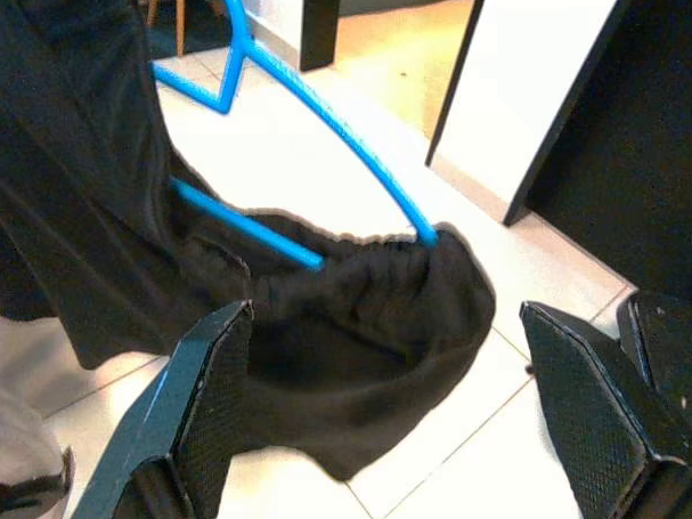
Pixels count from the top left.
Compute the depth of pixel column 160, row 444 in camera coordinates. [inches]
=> Looks like 2.7 in.
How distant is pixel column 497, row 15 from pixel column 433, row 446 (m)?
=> About 1.044 m.
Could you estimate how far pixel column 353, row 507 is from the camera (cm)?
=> Maybe 86.9 cm.
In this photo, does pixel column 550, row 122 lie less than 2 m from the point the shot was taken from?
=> yes
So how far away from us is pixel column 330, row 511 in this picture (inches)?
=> Maybe 33.9 in.
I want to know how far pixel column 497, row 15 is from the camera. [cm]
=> Close to 115.7 cm.
